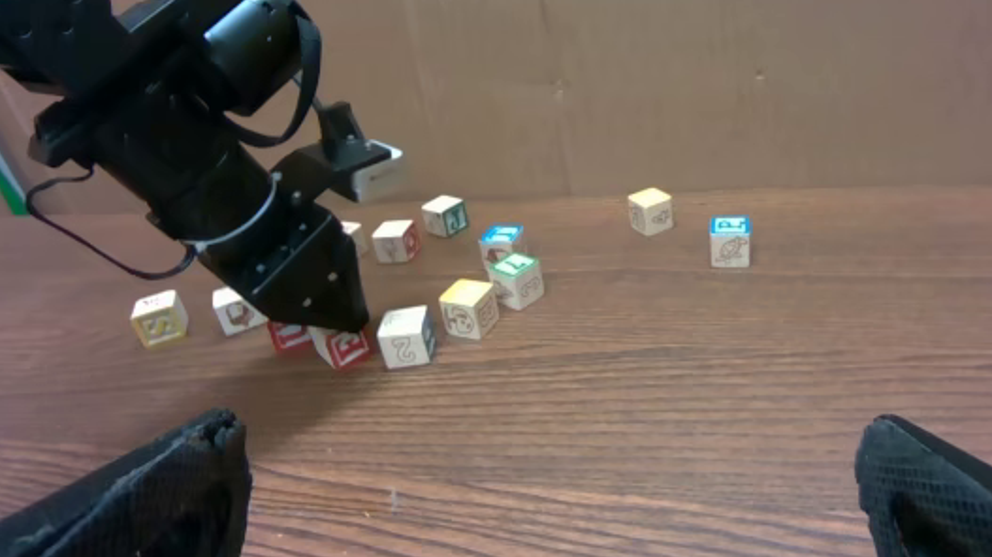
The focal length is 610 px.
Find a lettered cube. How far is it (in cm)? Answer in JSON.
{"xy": [516, 271], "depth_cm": 46.2}
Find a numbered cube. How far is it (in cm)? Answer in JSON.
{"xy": [407, 326], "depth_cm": 41.3}
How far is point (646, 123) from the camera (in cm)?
60.9
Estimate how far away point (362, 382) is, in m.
0.41
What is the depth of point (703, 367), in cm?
38.3
